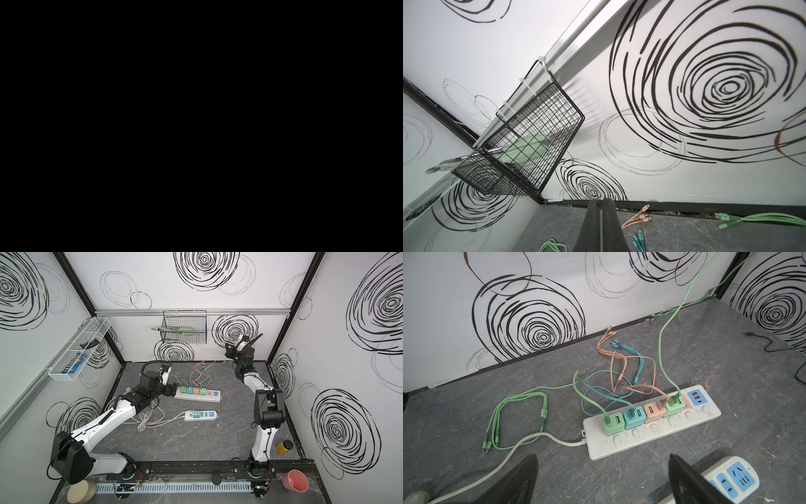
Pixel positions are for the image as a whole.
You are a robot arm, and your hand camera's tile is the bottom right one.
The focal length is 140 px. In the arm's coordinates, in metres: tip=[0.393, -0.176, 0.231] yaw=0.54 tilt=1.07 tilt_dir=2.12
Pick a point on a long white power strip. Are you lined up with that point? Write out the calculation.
Long white power strip: pixel (654, 437)
Where the gripper would land if lowered vertically: (603, 476)
Error right in the picture ~ 0.105 m
Error up in the picture ~ 0.061 m
Picture right, in the arm's axes = (cos(yaw), sin(yaw)) = (cos(0.54), sin(0.54)) = (0.858, 0.514)
Picture up, in the arm's axes = (-sin(yaw), cos(yaw)) = (-0.514, 0.858)
Move = error right * picture right + error up * picture up = 0.105 * (0.858, 0.514) + 0.061 * (-0.514, 0.858) = (0.059, 0.106) m
New position = tip + move = (0.393, -0.176) + (0.059, 0.106) = (0.452, -0.070) m
Distance to move = sqrt(0.059**2 + 0.106**2) = 0.121 m
Lined up (within 0.02 m)? 0.121 >= 0.02, so no
